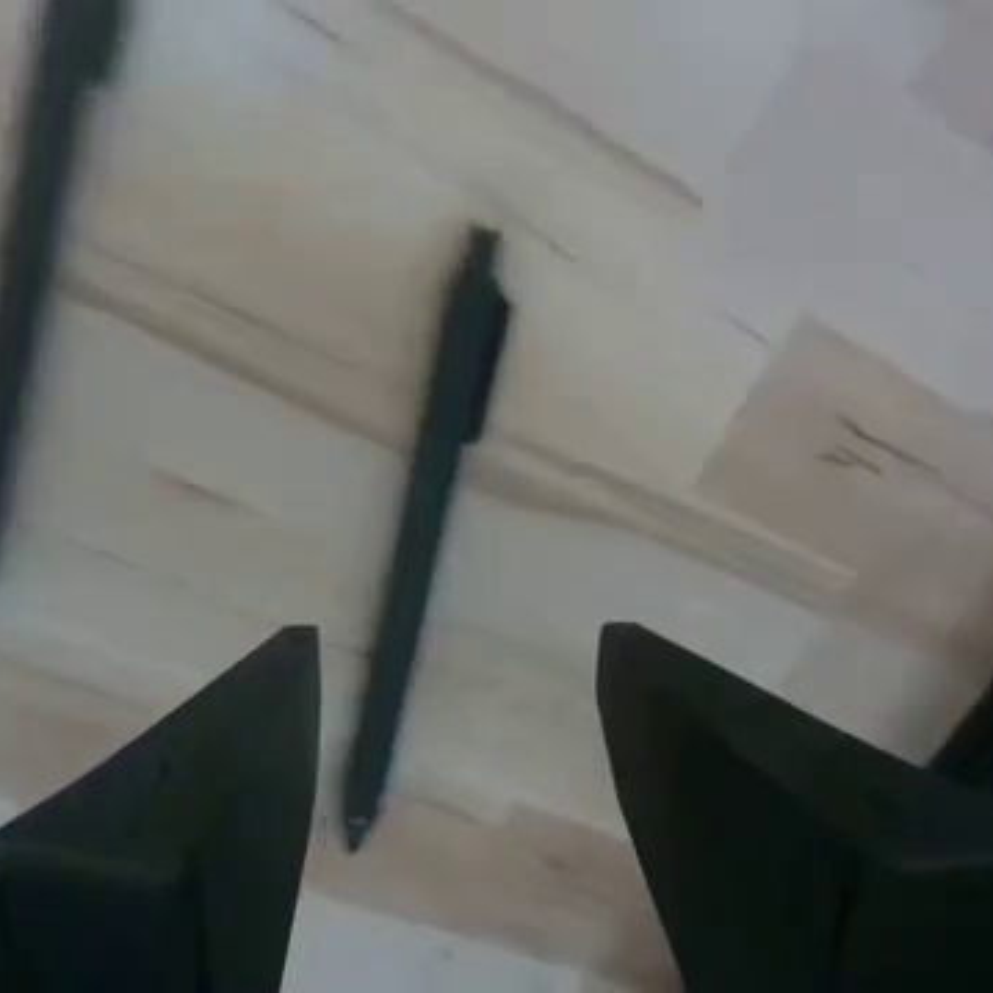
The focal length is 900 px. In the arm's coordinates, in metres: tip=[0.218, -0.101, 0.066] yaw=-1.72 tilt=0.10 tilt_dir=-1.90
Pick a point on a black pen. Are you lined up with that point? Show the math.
Black pen: pixel (471, 330)
Spot straight below the gripper: (385, 442)
Error right in the image ≈ 0.017 m
Error up in the image ≈ 0.023 m
Image right, in the arm's axes = (cos(yaw), sin(yaw)) = (cos(-1.72), sin(-1.72)) = (-0.149, -0.989)
Image up, in the arm's axes = (-sin(yaw), cos(yaw)) = (0.989, -0.149)
Move = error right × image right + error up × image up = 0.017 × (-0.149, -0.989) + 0.023 × (0.989, -0.149) = (0.020, -0.020) m
New position = tip + move = (0.218, -0.101) + (0.020, -0.020) = (0.238, -0.121) m
Length of the move = √(0.020² + (-0.020)²) = 0.028 m
Lined up (within 0.02 m)? 0.028 ≥ 0.02, so no
